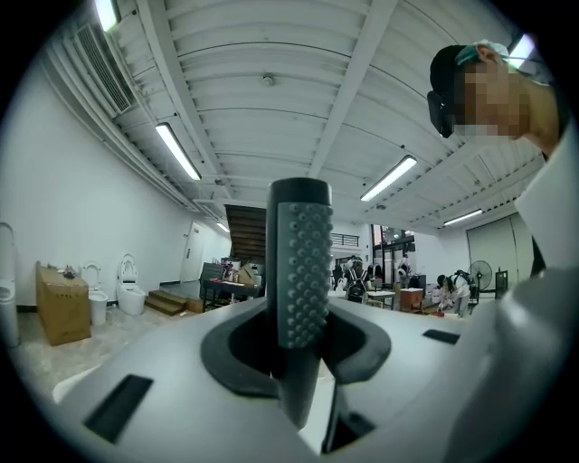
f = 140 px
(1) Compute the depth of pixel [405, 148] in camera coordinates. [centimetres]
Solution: 133.2 centimetres
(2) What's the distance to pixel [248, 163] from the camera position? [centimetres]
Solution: 206.7 centimetres
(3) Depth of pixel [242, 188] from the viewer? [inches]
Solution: 111.9 inches
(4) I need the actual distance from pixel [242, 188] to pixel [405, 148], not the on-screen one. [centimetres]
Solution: 302.0 centimetres
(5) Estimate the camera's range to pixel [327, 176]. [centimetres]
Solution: 223.4 centimetres
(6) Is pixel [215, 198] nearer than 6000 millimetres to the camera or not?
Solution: yes
